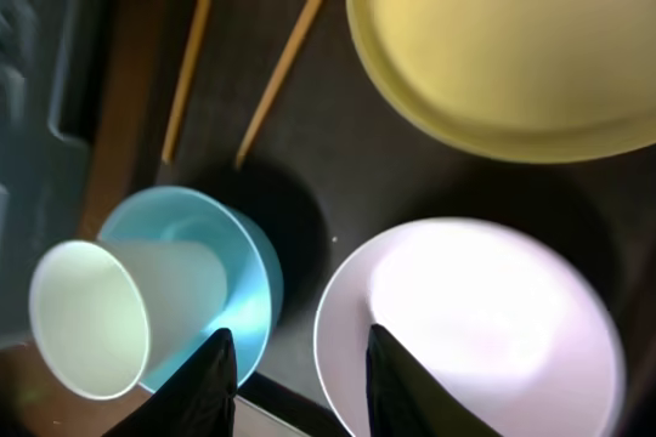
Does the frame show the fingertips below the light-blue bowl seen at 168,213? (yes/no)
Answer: Yes.
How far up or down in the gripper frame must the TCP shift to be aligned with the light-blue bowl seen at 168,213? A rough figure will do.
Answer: Move the gripper 1 inch down.
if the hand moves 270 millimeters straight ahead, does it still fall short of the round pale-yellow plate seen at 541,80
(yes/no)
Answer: no
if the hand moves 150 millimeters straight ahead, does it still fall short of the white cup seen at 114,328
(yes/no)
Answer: no
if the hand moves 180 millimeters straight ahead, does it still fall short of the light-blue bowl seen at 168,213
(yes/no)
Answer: no
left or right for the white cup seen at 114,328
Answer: Easy: left.
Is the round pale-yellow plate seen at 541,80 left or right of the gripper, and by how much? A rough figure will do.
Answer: It comes to 5 inches right.
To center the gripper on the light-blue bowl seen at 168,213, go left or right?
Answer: Left for the light-blue bowl seen at 168,213.
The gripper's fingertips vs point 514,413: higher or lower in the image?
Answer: The gripper's fingertips are higher in the image.
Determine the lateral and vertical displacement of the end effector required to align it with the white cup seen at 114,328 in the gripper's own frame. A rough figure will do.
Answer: Move 4 inches left and 3 inches down.
